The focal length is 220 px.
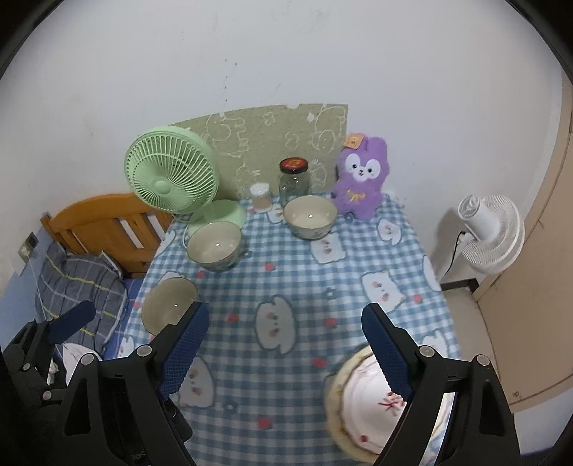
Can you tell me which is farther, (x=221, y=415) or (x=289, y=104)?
(x=289, y=104)

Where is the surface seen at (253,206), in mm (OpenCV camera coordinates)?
(-90, -114, 619)

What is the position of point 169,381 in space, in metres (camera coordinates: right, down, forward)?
(-0.043, 0.051, 0.063)

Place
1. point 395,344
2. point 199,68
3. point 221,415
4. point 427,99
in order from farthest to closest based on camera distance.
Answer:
point 427,99
point 199,68
point 221,415
point 395,344

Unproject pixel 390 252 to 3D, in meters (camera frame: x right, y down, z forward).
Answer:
(0.250, 0.014, 0.484)

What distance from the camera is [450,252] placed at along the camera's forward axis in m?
0.632

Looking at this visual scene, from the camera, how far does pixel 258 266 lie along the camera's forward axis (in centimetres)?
49.0

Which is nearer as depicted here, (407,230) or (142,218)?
(407,230)

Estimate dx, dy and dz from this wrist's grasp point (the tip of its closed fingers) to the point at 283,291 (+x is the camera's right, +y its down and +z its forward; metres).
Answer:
(-0.005, 0.055, 0.312)

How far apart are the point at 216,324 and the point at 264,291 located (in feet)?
0.394

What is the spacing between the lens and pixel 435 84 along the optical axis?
14.36 inches

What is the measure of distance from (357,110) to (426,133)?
22.5cm

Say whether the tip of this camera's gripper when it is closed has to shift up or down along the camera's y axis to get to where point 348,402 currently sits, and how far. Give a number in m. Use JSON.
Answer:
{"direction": "down", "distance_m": 0.183}

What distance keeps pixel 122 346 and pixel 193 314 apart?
0.448 m

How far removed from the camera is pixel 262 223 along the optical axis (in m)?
0.585

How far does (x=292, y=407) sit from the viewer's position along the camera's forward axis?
28.4 centimetres

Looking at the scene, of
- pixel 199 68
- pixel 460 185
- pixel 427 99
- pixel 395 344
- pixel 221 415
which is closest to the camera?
pixel 395 344

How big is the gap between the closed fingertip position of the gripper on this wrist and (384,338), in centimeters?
6.2

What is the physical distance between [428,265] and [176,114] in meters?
0.742

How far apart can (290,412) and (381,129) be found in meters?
0.668

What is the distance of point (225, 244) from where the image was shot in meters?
0.502

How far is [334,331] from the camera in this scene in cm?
37.2

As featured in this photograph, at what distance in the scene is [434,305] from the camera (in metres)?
0.372

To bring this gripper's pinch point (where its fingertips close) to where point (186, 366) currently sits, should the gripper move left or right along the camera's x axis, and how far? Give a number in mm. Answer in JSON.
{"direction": "left", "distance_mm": 45}

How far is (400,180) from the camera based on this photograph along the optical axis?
60.9 cm

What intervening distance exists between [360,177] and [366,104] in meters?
0.200

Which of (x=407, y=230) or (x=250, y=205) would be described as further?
(x=250, y=205)
